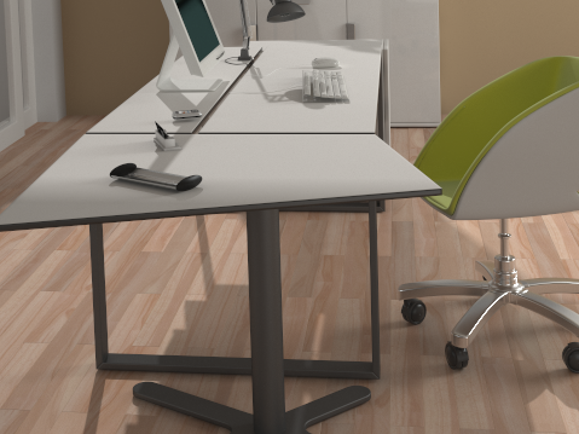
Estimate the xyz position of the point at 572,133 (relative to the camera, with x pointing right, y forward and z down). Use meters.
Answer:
(0.79, 3.04, -0.23)

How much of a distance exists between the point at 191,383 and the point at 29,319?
0.73m

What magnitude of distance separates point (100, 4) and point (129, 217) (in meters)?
4.40

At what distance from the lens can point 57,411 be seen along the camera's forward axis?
295 centimetres

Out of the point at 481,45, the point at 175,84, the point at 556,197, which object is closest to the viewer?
the point at 556,197

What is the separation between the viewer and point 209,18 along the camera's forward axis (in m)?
3.73

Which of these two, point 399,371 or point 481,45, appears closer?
point 399,371

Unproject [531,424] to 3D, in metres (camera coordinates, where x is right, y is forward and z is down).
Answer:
(0.60, 2.86, 0.50)

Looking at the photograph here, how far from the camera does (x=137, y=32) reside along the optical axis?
639 centimetres

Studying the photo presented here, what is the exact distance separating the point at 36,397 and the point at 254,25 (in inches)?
130

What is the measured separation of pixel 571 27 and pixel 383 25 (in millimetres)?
1130

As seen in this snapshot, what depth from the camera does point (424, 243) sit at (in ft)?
13.7

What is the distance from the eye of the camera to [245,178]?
247cm

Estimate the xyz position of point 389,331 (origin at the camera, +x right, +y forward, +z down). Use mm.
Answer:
(302, 3404, 336)

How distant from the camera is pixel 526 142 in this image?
3.01 metres

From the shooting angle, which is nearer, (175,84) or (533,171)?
(533,171)

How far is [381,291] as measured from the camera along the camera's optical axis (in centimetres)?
371

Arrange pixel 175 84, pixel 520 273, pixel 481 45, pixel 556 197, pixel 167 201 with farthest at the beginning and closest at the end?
pixel 481 45 → pixel 520 273 → pixel 175 84 → pixel 556 197 → pixel 167 201

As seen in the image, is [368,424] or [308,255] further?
[308,255]

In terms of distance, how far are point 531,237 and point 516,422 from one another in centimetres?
145

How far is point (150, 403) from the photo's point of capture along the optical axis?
2987mm

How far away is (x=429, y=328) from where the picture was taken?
11.2ft

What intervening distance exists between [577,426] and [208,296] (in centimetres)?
132
